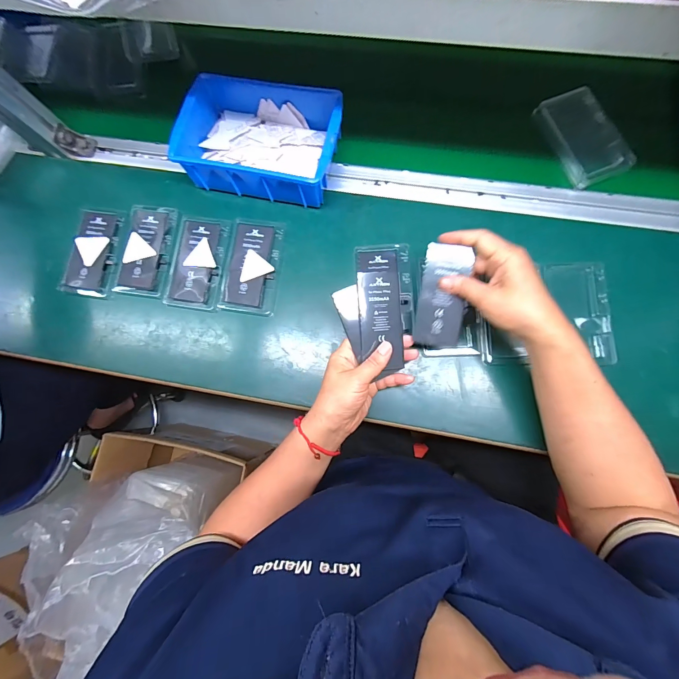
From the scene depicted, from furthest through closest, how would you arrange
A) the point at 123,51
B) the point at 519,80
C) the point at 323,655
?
1. the point at 519,80
2. the point at 123,51
3. the point at 323,655

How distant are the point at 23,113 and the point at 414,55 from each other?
56.7cm

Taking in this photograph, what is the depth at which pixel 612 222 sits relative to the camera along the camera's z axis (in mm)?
443

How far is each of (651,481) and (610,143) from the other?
1.349 ft

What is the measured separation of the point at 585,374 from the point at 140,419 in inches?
44.93

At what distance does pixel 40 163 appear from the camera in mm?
517

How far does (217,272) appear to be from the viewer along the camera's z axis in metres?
0.45

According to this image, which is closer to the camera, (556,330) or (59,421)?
(556,330)

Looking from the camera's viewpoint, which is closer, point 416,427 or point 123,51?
point 416,427

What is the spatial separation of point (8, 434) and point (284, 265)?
60.5cm

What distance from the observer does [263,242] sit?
1.477ft

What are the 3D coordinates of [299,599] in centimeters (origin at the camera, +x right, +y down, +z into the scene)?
(-2.4, 15.7, 20.3)

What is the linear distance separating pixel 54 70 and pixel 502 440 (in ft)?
2.54

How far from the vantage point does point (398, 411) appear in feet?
1.37

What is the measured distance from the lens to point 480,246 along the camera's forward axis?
13.50 inches

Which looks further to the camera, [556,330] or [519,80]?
[519,80]

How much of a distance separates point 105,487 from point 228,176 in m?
0.77

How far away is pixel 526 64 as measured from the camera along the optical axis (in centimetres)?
53.3

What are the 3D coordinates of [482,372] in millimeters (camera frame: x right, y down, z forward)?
(176, 41, 415)

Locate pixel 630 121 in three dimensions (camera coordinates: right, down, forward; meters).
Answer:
(0.479, -0.359, 0.554)

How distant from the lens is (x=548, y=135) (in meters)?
0.46

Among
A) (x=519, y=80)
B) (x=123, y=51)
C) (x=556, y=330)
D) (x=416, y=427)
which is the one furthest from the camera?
(x=519, y=80)

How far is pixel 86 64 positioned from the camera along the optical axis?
19.08 inches
